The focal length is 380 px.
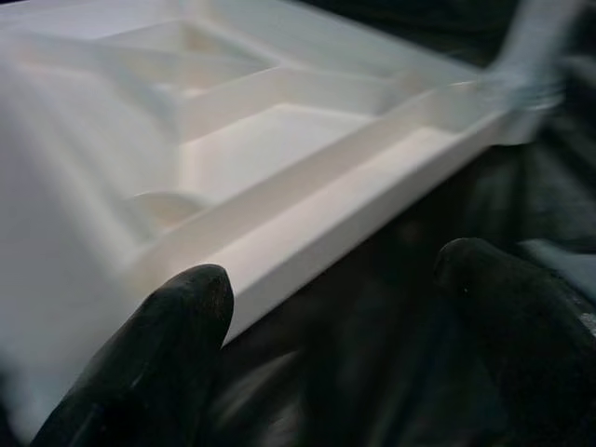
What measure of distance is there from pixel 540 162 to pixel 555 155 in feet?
0.06

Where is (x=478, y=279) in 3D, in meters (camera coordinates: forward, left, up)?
(0.083, -0.039, -0.012)

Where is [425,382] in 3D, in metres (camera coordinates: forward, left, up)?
(0.162, -0.053, -0.067)

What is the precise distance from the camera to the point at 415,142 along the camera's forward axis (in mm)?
234

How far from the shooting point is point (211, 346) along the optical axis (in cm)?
8.4

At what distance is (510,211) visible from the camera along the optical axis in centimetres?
24.4

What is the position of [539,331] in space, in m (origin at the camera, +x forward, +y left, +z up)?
(0.065, -0.042, -0.018)

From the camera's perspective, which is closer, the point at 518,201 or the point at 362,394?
the point at 362,394

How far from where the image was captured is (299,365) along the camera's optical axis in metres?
0.16

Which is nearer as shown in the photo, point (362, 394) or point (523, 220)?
point (362, 394)

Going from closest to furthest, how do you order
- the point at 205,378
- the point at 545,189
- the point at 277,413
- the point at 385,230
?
the point at 205,378 < the point at 277,413 < the point at 385,230 < the point at 545,189

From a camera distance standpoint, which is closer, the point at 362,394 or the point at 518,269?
the point at 518,269

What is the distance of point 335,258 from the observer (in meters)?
0.19

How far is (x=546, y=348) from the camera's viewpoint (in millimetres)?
63

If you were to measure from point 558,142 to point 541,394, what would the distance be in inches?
12.21

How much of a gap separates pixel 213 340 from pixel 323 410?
8.7 centimetres

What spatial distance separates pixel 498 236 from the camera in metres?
0.22

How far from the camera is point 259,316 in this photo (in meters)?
0.16

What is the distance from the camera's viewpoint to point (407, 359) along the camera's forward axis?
167mm

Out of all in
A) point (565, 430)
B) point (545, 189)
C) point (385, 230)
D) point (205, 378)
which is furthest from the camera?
point (545, 189)

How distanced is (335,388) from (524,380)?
3.98 inches

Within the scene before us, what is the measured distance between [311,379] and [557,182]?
23.8 cm

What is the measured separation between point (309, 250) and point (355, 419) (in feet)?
0.23
